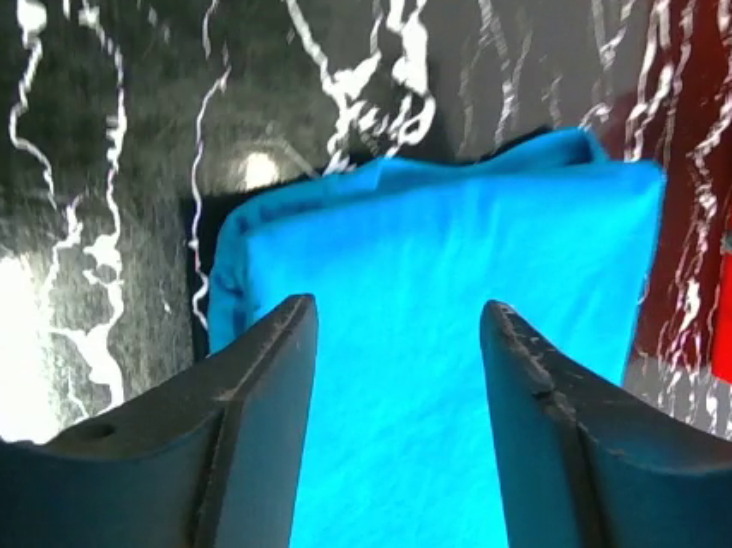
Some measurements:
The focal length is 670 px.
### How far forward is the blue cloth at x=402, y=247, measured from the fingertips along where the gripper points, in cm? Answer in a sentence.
The approach depth from the fingertips to the blue cloth at x=402, y=247 is about 7.0 cm.

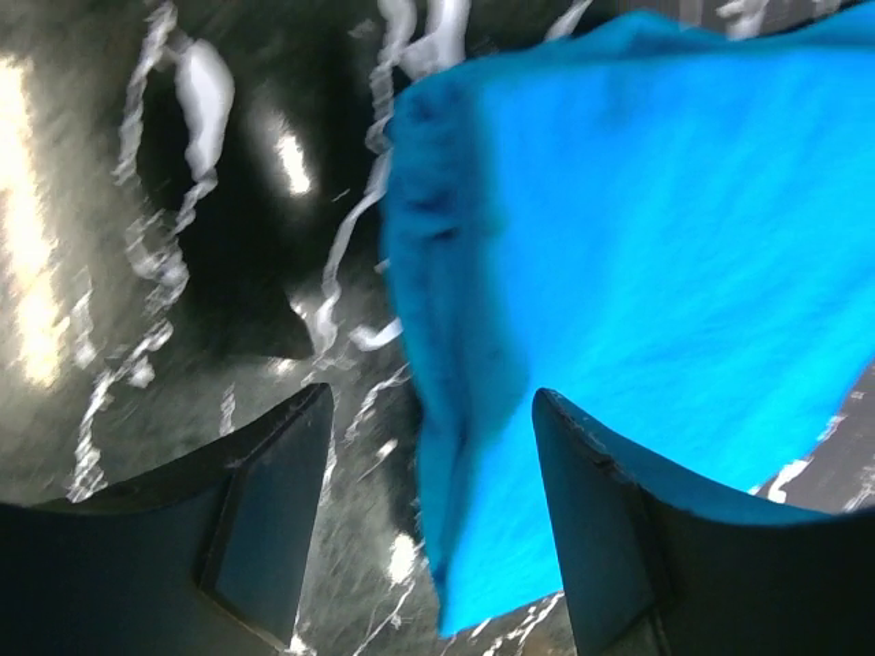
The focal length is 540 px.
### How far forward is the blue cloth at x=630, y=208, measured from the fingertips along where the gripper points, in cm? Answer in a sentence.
The approach depth from the fingertips to the blue cloth at x=630, y=208 is about 3.6 cm.

